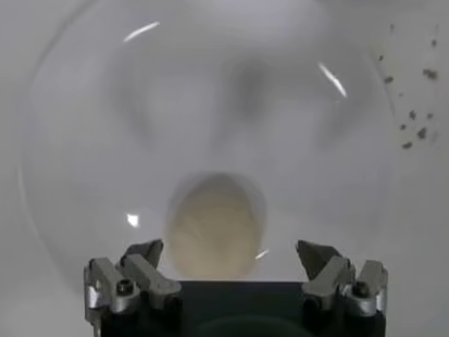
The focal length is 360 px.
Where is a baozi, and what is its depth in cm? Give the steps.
Location: (212, 225)
Edges: (166, 227), (262, 227)
Size in pixels = 262 - 166 = 96 px
Physical size: about 8.5 cm
Depth = focal length * physical size / size in pixels = 360 * 8.5 / 96 = 31.9 cm
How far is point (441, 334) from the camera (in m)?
0.339
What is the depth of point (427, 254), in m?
0.335
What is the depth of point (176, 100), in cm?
31.0
